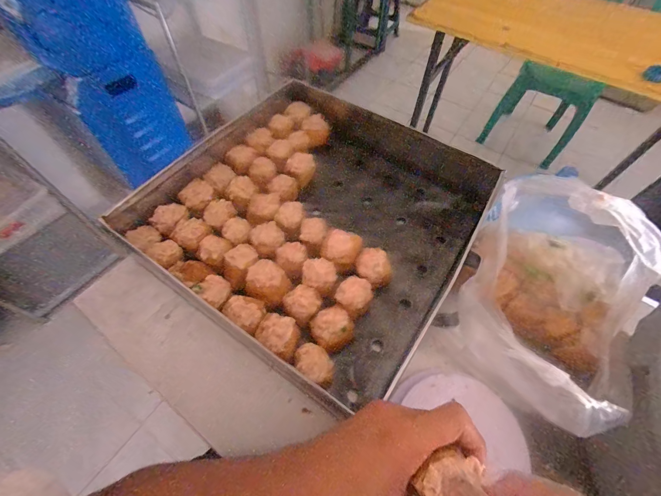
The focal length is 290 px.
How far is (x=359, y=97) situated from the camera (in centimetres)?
232.7

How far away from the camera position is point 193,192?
43.5 cm

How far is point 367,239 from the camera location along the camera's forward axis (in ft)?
1.566

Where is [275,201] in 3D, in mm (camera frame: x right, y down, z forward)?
(-84, -72, 451)

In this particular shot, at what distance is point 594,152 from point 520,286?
1723 mm

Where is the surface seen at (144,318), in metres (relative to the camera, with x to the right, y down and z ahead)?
(-0.248, 0.093, 0.394)

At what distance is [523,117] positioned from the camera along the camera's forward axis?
198.5cm

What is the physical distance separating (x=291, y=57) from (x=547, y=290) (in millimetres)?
2200

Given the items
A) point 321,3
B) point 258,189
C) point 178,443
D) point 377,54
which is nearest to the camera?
point 178,443

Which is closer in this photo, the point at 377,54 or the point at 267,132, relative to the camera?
the point at 267,132

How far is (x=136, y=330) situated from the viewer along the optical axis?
0.384 m

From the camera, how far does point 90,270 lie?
402 millimetres

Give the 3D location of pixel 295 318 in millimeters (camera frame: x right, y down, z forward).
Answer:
(-42, 83, 351)

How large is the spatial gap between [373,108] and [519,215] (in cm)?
215.7

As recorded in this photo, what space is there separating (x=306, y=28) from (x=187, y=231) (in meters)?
2.125

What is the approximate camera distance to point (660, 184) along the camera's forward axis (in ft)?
3.557

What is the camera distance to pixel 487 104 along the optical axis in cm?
203.2

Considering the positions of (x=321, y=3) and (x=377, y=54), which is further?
(x=377, y=54)

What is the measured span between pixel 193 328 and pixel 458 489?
337 mm

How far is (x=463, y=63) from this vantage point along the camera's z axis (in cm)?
218.4

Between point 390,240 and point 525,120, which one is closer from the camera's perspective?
point 390,240

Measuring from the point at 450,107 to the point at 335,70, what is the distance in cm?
88.2

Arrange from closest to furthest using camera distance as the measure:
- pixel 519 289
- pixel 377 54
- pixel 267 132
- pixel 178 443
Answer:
pixel 178 443 < pixel 519 289 < pixel 267 132 < pixel 377 54
